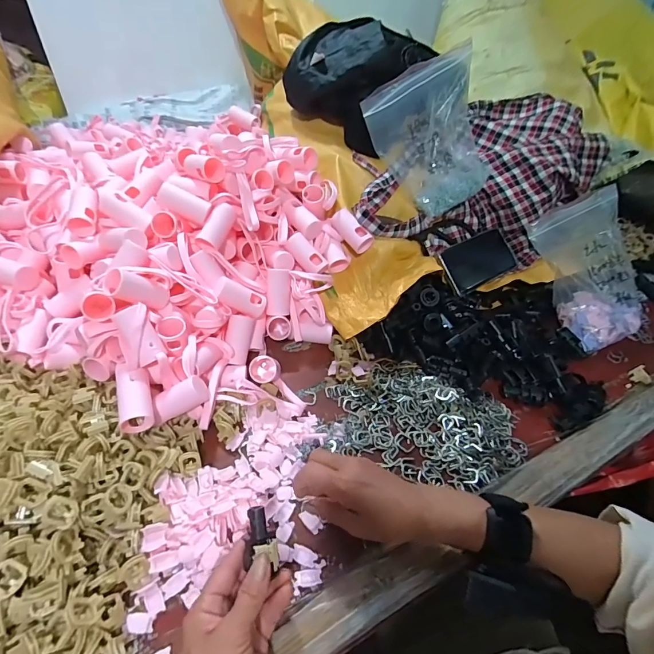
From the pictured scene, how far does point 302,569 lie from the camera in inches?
13.95

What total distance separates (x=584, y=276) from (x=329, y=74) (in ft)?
1.577

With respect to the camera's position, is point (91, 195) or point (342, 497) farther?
point (91, 195)

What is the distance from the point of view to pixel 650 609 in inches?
10.22

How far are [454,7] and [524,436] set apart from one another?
3.058 feet

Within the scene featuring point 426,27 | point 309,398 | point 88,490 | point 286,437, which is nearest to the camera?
point 88,490

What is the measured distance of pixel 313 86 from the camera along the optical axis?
0.583 m

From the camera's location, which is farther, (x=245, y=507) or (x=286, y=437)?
(x=286, y=437)

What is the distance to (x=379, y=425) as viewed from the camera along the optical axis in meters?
0.467

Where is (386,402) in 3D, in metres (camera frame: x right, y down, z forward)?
(0.076, 0.097, 0.489)

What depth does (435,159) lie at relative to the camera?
586mm

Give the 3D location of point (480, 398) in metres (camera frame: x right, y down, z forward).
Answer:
(0.198, 0.093, 0.495)

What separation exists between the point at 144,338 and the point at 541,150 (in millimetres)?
643

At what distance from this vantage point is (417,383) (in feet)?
1.662

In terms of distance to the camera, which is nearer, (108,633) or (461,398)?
(108,633)

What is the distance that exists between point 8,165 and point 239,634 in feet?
2.120

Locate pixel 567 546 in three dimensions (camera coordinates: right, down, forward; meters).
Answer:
(0.192, 0.176, 0.306)

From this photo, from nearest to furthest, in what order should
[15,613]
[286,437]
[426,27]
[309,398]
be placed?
[15,613] < [286,437] < [309,398] < [426,27]

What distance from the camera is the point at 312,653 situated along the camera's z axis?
1.001ft

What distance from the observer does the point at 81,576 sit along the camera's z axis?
31.5 centimetres

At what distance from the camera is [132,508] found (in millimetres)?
357

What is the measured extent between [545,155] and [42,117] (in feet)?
3.527

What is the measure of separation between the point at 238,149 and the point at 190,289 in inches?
7.96
